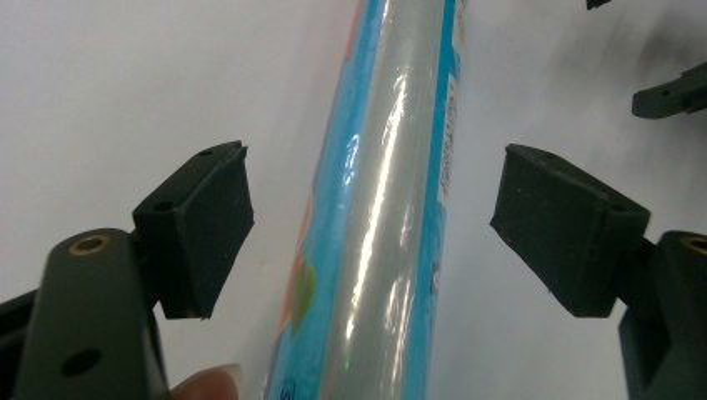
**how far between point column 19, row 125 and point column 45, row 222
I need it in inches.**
2.1 in

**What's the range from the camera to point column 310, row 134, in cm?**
19.8 cm

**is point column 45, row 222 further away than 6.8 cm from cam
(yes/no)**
Yes

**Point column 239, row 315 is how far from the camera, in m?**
0.160 m

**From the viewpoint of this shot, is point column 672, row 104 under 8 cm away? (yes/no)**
No

